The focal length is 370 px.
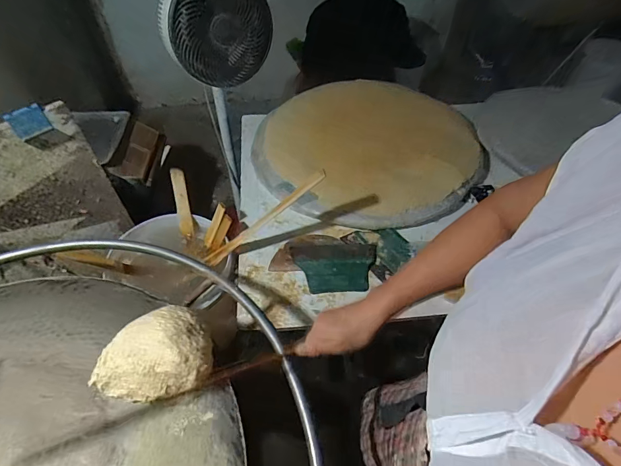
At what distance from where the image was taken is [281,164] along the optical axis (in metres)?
1.022

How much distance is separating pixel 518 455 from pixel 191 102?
2.715 m

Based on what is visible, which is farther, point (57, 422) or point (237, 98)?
point (237, 98)

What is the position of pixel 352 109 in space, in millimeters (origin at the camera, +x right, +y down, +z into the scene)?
(128, -375, 1121)

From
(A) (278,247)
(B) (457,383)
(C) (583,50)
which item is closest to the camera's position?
(B) (457,383)

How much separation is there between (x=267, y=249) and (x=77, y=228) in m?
0.493

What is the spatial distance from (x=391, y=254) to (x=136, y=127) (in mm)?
1146

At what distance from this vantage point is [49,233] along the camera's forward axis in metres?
0.894

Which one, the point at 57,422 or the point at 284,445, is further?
the point at 284,445

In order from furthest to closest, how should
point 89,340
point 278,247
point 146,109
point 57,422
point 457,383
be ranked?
point 146,109 > point 278,247 > point 89,340 > point 57,422 > point 457,383

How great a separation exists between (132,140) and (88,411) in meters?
1.200

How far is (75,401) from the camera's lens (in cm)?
48.6

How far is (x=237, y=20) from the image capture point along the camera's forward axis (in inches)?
40.40

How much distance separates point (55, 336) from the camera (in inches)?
21.66

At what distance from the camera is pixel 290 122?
1051 millimetres

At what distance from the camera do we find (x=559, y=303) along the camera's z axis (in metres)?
0.241

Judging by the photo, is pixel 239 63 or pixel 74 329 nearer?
pixel 74 329

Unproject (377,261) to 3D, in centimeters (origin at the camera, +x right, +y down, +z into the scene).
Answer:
(16.1, 6.7, 88.4)

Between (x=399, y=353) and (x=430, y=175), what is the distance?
0.617m

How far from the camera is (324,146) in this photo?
102.0 cm

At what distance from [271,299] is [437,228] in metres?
0.457

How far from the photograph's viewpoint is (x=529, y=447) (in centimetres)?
21.5

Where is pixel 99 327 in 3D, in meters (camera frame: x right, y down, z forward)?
(-0.320, 0.144, 0.561)
